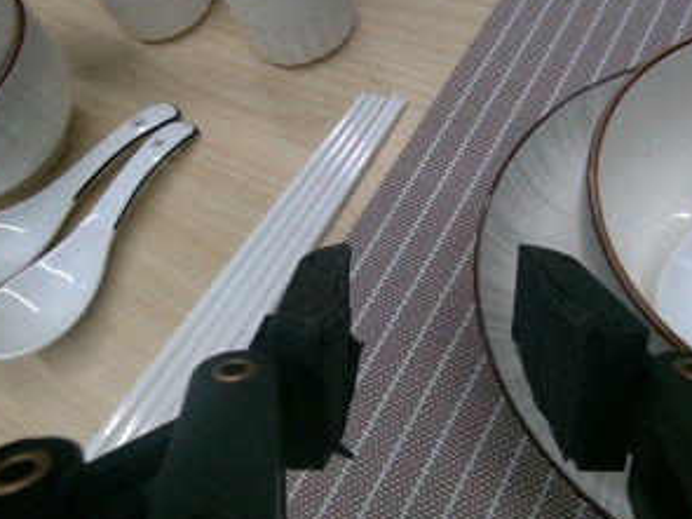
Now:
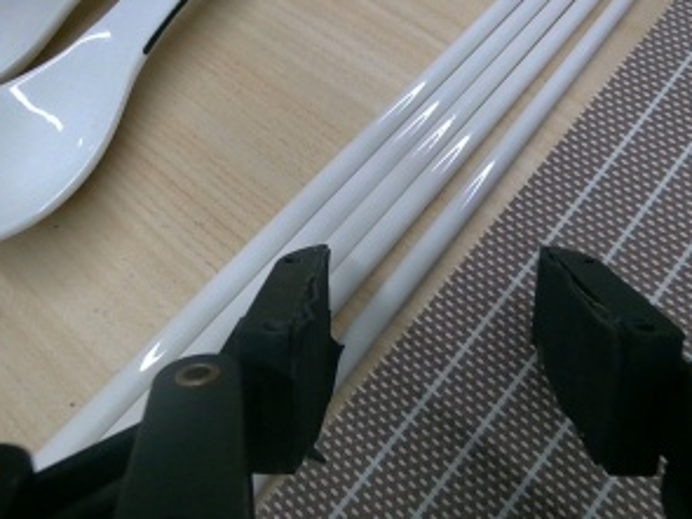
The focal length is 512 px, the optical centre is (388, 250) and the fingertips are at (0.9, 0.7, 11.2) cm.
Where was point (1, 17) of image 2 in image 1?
[30, 222]
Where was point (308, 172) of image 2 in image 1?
[212, 278]
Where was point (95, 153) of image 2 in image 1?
[92, 289]
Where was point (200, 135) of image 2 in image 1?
[152, 268]
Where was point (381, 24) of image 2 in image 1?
[246, 187]
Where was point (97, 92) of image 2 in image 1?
[90, 256]
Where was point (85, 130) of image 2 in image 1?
[85, 278]
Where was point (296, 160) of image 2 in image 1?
[205, 274]
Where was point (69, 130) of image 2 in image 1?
[76, 280]
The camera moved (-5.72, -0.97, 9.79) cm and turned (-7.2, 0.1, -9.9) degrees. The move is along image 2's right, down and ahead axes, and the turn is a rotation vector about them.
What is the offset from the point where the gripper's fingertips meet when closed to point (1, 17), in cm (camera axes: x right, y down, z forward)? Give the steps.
Same point in image 1: (30, 222)
Lens distortion: small
With the camera's turn undone = (30, 222) rotated by (7.2, -0.1, 9.9) degrees = (37, 94)
Parallax in y = 94 - 17 = 77 px
Pixels from centre = 94 - 250 = -156 px
Depth = (focal length * move down - pixels from centre * move ahead) / parallax = (512 * (-0.97) - (-156) * 9.79) / 77 = (-496.64 - (-1527.24)) / 77 = 1030.6 / 77 = 13.4 cm
Right of the camera ~ -10.3 cm
Down from the camera ~ -6.2 cm
Offset = (right, down, depth) - fingertips = (-10.3, -6.2, 13.4) - (0.9, 0.7, 11.2) = (-11.2, -6.9, 2.2) cm
Between the fingers? no
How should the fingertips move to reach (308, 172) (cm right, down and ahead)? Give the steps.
Same point in image 1: (212, 278)
Lens distortion: small
With the camera's turn undone = (212, 278) rotated by (7.2, -0.1, 9.9) degrees = (214, 183)
Parallax in x = 214 - 308 = -94 px
Pixels from centre = 214 - 388 = -174 px
Depth = (focal length * move right - pixels from centre * move ahead) / parallax = (512 * (-5.72) - (-174) * 9.79) / (-94) = (-2928.64 - (-1703.46)) / (-94) = -1225.18 / (-94) = 13.0 cm
Right of the camera = (x - centre x) * depth / focal length = (308 - 388) * 13.0 / 512 = -2.0 cm
Down from the camera = (y - centre y) * depth / focal length = (172 - 250) * 13.0 / 512 = -2.0 cm
Offset = (right, down, depth) - fingertips = (-2.0, -2.0, 13.0) - (0.9, 0.7, 11.2) = (-2.9, -2.7, 1.8) cm
Between the fingers? no
